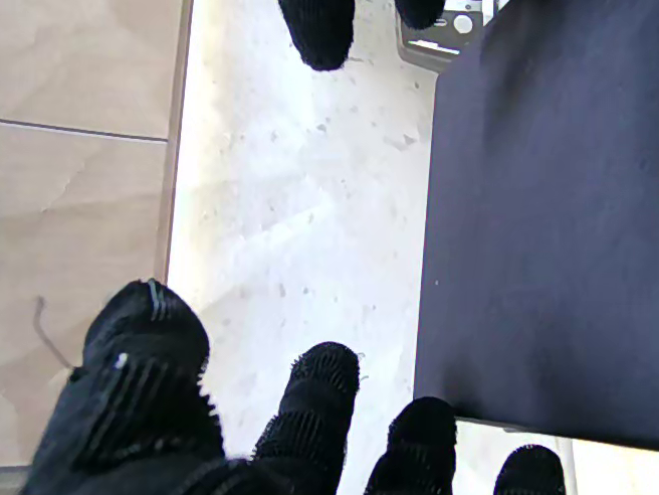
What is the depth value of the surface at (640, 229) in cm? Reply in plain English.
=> Its depth is about 10.4 centimetres.
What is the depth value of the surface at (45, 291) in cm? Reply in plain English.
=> Its depth is about 38.1 centimetres.
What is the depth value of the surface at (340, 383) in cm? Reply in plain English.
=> Its depth is about 14.2 centimetres.
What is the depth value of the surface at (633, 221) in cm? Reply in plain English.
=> Its depth is about 10.6 centimetres.
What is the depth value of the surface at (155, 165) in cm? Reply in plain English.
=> Its depth is about 43.7 centimetres.
